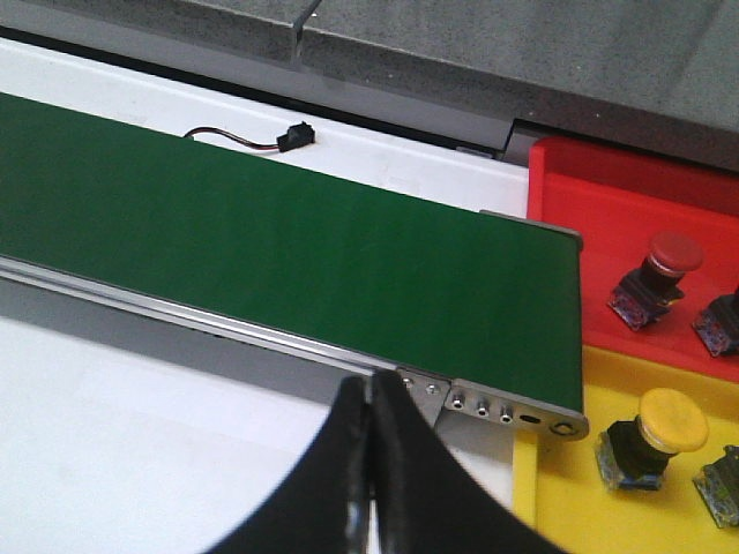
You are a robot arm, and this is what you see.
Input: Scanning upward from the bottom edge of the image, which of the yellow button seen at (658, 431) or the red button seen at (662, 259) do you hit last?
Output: the red button
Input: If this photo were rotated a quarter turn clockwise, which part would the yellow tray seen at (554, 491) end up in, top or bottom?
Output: bottom
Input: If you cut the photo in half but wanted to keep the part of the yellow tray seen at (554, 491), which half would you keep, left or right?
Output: right
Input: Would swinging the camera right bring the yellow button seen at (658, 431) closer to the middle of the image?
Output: yes
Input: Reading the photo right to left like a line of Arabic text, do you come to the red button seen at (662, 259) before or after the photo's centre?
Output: before
